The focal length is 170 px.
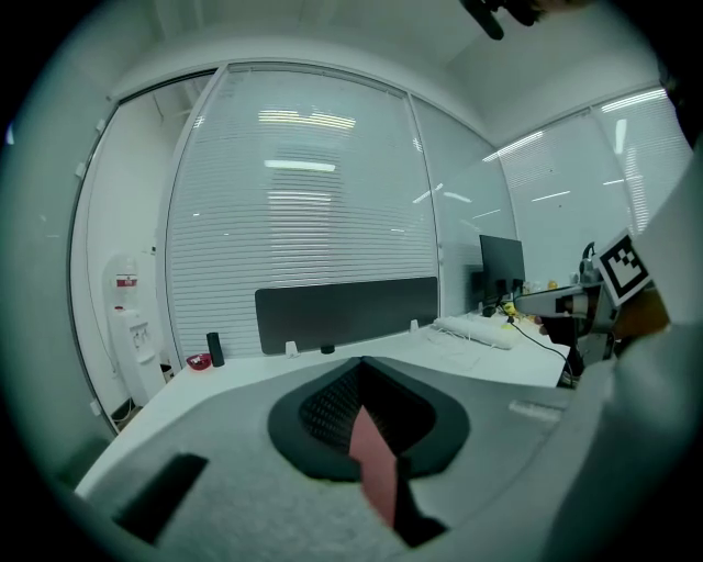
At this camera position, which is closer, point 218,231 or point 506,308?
point 218,231

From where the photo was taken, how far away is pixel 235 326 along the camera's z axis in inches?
20.35

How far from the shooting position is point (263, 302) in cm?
51.9

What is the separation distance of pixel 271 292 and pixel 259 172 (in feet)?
1.546

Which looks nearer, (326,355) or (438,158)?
(326,355)

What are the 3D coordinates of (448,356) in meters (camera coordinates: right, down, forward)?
(0.305, 0.259, 0.475)

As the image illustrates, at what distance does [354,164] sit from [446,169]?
65.2 centimetres

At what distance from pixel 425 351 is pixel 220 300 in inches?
29.78

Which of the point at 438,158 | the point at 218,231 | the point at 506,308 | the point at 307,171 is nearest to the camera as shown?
the point at 218,231

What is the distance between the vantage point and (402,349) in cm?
56.7

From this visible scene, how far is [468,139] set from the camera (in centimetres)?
101.5

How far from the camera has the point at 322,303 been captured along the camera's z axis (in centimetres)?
58.9

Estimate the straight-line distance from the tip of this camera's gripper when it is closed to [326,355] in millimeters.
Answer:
518

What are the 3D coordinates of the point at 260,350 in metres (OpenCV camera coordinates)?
(-0.354, 0.273, 0.542)

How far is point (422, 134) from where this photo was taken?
2.689 feet

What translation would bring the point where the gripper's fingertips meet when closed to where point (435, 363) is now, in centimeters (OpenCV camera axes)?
(23.5, 21.1, 33.6)

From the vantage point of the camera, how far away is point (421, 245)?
0.790 metres

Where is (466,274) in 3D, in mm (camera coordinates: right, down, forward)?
(686, -17, 923)

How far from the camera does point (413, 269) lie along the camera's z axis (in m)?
0.773

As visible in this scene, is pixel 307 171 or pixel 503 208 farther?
pixel 503 208

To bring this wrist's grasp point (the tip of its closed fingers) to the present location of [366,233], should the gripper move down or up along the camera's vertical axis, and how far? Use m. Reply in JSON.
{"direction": "up", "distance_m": 0.242}

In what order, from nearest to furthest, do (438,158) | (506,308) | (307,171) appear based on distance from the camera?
(307,171) → (506,308) → (438,158)

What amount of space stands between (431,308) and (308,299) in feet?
1.903

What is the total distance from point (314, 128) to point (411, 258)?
2.511 feet

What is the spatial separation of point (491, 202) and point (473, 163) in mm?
355

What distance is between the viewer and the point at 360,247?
0.679 meters

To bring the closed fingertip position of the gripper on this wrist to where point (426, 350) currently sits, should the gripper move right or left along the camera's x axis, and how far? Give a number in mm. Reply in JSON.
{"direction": "right", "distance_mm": 243}
